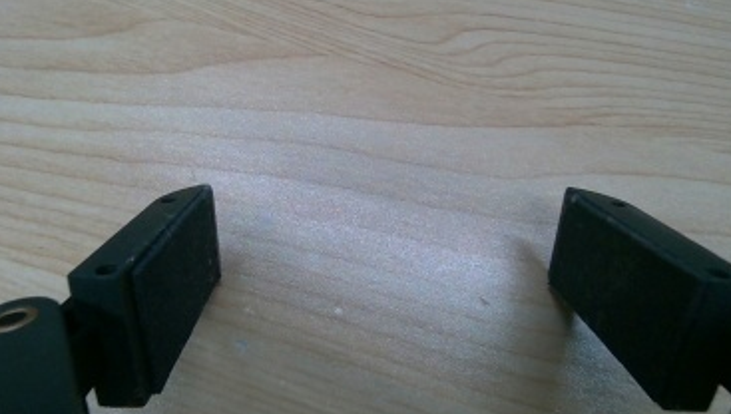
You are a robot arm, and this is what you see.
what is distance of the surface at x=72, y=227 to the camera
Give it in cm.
10.5
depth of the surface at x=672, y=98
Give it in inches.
5.1
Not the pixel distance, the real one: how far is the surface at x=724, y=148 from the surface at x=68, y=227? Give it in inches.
6.9
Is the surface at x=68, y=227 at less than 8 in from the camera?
Yes.
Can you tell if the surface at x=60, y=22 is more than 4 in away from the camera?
Yes.
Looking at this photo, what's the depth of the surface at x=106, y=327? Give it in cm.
5.6
